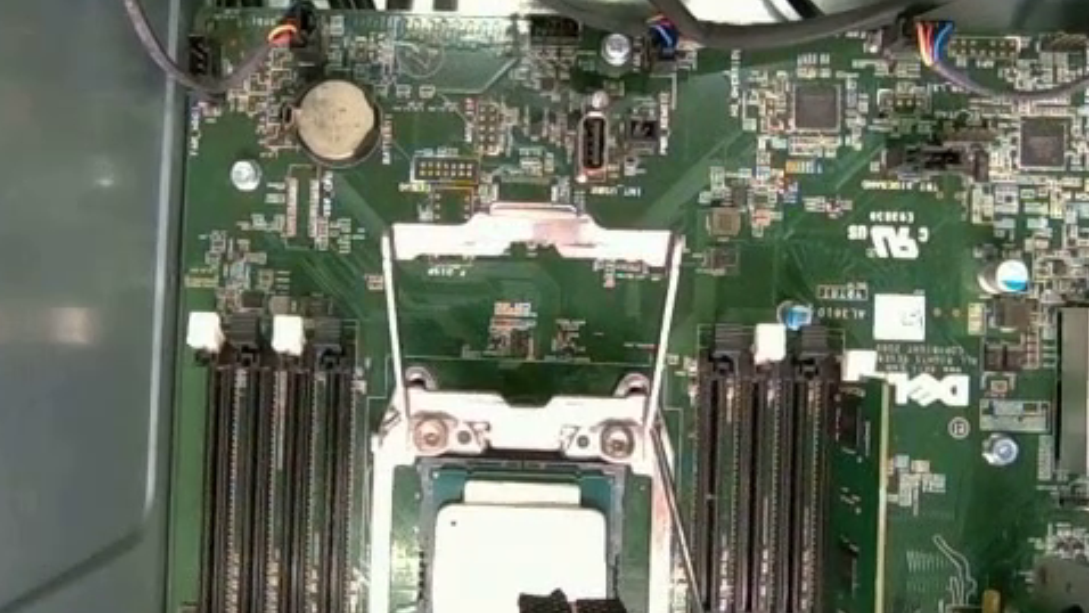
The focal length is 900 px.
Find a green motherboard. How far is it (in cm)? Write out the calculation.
Pixel: (816, 254)
Endpoints: (178, 397), (1065, 397)
Apparent size = 1065 - 178 = 887 px
True size ≈ 22.5 cm
Depth = focal length × true size / apparent size = 900 × 22.5 / 887 = 22.8 cm
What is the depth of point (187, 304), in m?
0.233
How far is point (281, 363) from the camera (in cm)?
22.1
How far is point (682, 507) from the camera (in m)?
0.227
